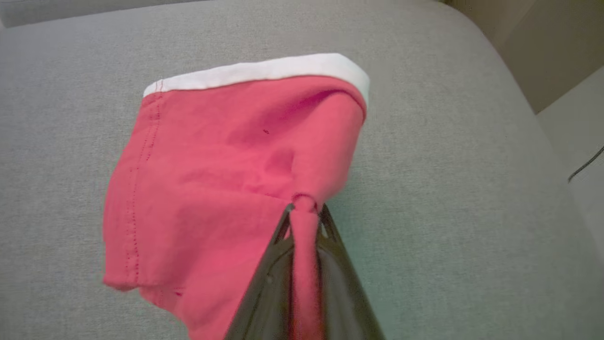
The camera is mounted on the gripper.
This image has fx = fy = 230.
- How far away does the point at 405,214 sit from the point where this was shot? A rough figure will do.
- Estimated at 21 centimetres.
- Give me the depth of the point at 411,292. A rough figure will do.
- Looks like 19 centimetres.
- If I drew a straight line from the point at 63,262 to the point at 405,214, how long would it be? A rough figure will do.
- Best guess: 29 centimetres.
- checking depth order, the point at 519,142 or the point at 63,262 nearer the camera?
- The point at 63,262.
